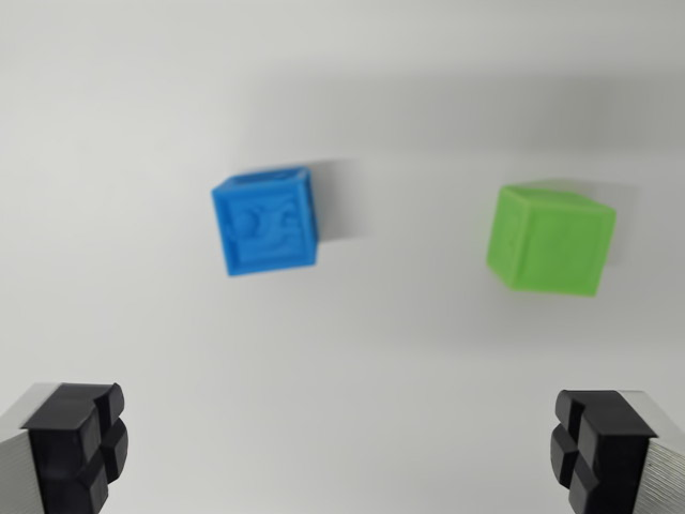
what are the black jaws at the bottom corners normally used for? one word Gripping
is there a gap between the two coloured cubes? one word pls Yes
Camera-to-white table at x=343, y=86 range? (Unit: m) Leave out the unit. 0.349
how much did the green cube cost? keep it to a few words Can't tell from the photo
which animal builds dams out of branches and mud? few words The beaver does
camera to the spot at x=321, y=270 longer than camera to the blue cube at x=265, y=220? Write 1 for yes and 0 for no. 1
